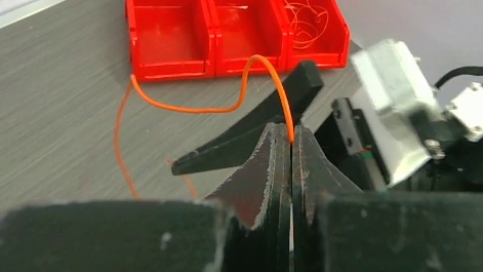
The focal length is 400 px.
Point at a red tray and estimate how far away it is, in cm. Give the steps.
Position in the image: (198, 25)
Edge pixels: (128, 25), (346, 25)
Size in pixels = 346 - 128 = 218 px
Actual size ~ 36.1 cm
Depth = focal length * actual size / size in pixels = 400 * 36.1 / 218 = 66.2 cm
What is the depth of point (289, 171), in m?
0.097
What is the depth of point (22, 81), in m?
0.557
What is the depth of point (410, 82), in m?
0.185
